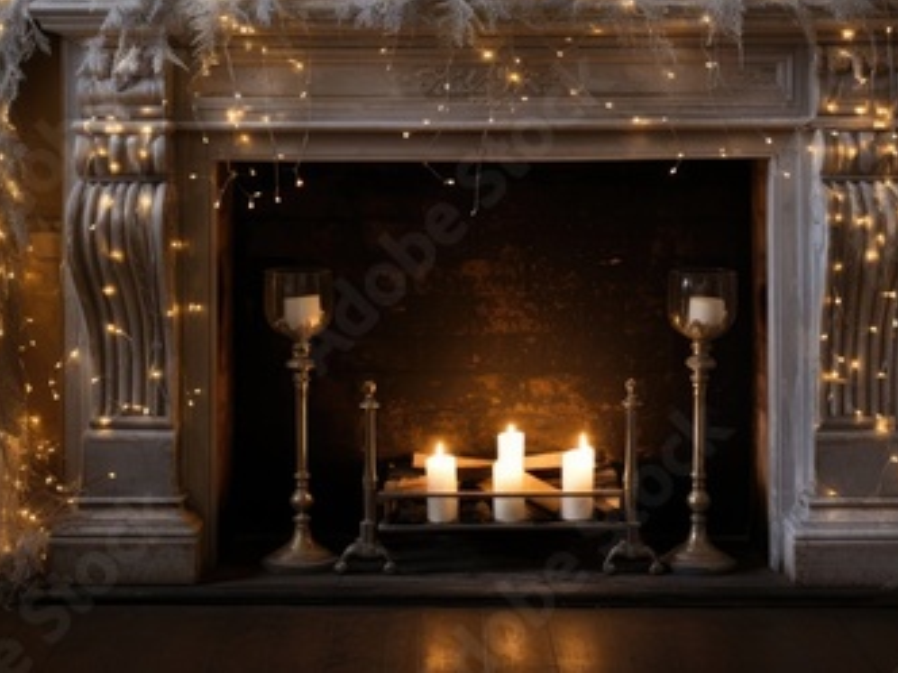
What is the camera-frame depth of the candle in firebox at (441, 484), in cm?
365.2
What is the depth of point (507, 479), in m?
3.668
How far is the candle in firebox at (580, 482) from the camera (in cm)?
365.6
